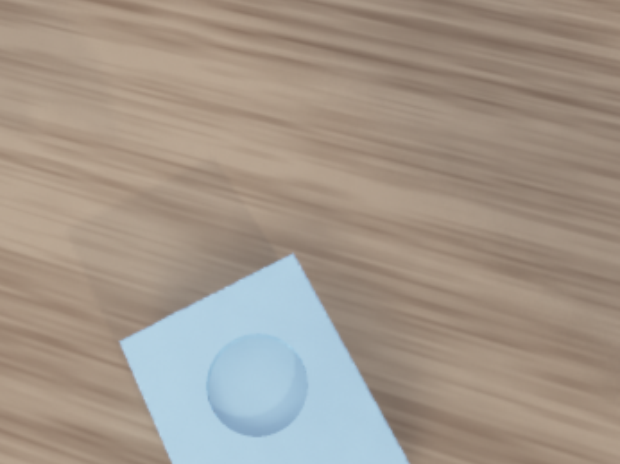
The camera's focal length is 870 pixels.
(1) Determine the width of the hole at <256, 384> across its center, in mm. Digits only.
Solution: 24
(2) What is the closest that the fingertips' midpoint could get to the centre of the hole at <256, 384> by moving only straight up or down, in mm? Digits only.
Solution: 33
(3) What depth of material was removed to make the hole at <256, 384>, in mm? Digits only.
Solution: 4
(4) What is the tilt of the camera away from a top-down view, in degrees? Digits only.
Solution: 20
